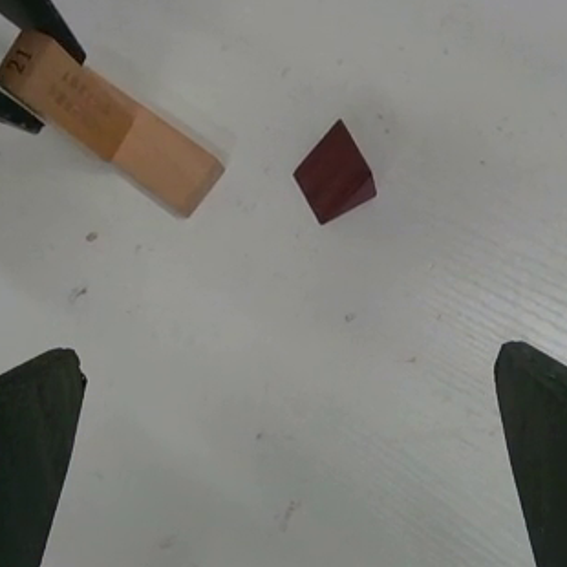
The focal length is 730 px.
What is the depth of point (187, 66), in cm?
35.4
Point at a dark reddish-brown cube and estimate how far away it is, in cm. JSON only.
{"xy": [335, 180], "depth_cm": 31.3}
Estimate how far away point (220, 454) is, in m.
0.312
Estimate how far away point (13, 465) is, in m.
0.115
